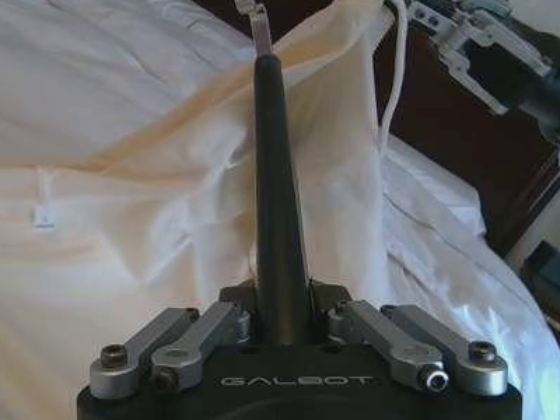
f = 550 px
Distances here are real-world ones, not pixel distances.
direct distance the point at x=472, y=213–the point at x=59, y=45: 1174 mm.
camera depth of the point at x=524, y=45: 317 mm.
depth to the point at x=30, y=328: 318 mm.
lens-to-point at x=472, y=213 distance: 1572 mm.
